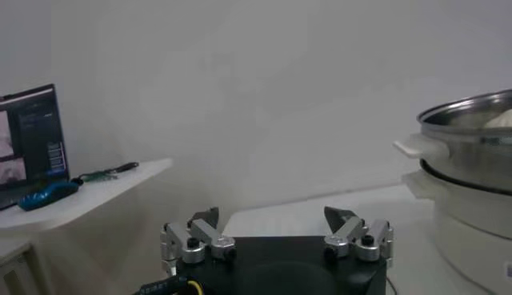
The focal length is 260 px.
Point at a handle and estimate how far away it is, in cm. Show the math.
Position in the image: (418, 147)
Edges: (393, 145), (447, 147)
Span in the image = √((447 - 393)² + (147 - 145)²) = 54 px
Physical span ≈ 7.2 cm
Depth = focal length · physical span / span in the image = 260 · 7.2 / 54 = 34.7 cm
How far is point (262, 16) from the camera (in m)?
0.667
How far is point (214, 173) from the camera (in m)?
0.779
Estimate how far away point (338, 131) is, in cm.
69.8
